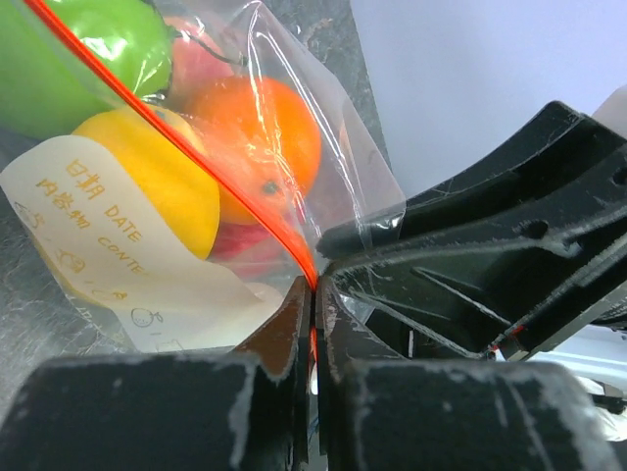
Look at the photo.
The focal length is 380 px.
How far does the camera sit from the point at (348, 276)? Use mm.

150

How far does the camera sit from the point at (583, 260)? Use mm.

137

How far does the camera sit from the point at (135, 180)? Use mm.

141

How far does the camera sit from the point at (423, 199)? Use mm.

165

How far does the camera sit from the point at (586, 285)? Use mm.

148

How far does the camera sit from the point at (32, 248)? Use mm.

194

